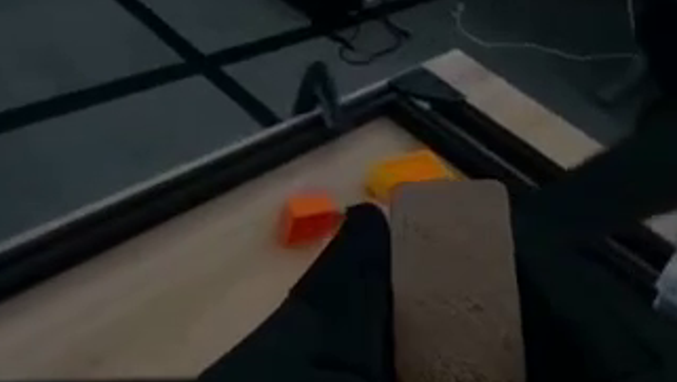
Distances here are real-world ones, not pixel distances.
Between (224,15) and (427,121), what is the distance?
1841mm

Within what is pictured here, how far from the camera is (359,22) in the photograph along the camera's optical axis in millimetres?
2539

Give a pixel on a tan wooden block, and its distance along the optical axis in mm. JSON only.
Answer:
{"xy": [458, 302], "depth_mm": 77}

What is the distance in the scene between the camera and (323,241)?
516mm

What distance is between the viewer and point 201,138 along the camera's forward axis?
184.9 cm

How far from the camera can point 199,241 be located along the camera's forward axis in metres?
0.48

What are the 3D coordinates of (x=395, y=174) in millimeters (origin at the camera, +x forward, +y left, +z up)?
(562, -48, 14)

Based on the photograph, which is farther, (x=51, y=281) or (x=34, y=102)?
(x=34, y=102)

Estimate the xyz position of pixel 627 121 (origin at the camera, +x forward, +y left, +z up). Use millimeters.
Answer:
(2493, -1092, 260)

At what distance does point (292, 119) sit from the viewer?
1.947 ft

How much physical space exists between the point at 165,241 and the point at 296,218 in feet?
0.29

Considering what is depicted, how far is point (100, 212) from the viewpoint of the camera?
462 millimetres

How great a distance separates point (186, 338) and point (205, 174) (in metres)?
0.14

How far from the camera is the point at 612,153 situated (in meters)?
0.15

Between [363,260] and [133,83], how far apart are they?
1970 mm

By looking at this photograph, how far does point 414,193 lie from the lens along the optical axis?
0.273 feet

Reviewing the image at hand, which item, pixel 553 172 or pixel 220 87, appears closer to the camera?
pixel 553 172

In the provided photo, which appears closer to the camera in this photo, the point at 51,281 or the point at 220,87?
the point at 51,281
